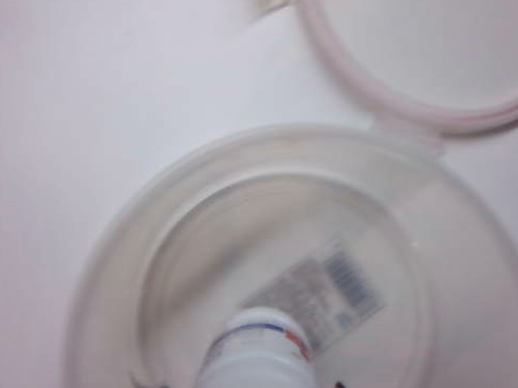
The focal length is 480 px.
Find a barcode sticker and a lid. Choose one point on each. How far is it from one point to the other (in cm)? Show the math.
Barcode sticker: at (325, 292), depth ≈ 22.4 cm
Lid: at (454, 44), depth ≈ 23.3 cm
Gap in the image plane ≈ 13.4 cm
Depth gap = 23.3 − 22.4 = 0.9 cm
Straight-line distance = √(gap in the image plane² + depth gap²) = √(13.4² + 0.9²) = 13.4 cm
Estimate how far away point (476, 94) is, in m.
0.23
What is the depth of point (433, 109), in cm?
23.0
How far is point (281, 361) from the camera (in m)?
0.11
